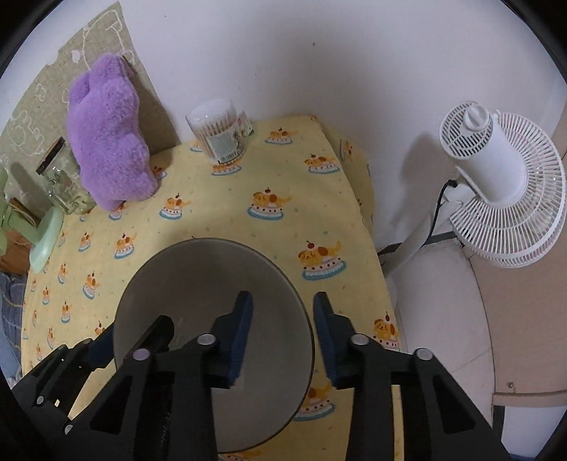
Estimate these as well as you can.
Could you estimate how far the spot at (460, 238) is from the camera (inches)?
11.6 in
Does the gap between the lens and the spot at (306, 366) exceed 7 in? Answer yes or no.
no
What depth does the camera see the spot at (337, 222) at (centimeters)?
19.6 cm
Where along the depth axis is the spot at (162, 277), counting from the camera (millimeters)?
130 mm
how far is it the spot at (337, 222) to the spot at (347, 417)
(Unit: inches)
6.7 in
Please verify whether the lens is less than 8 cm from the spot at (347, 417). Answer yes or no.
no
